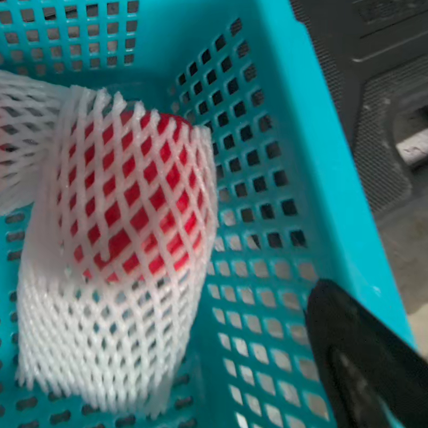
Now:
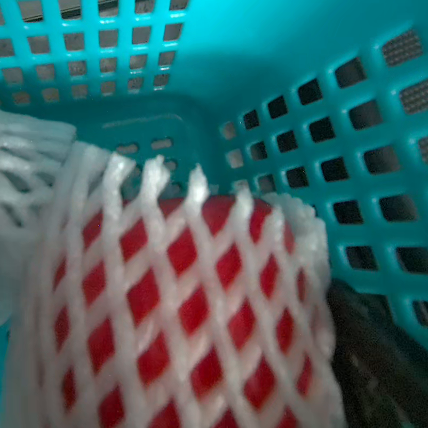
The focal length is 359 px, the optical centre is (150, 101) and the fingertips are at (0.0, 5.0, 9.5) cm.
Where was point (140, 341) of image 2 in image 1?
[105, 178]
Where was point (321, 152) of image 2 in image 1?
[211, 89]
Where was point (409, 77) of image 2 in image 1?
[238, 41]
